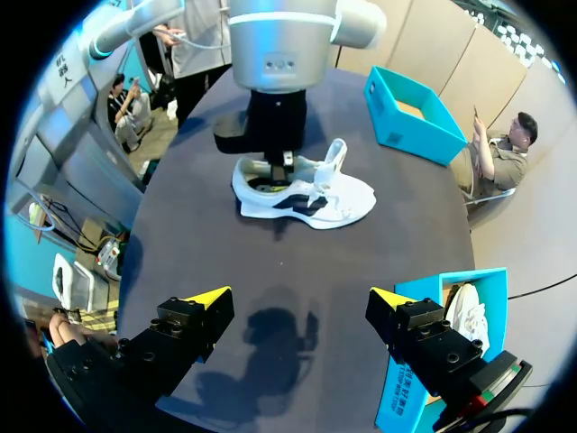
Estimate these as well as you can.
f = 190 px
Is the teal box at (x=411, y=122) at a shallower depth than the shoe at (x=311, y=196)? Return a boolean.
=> false
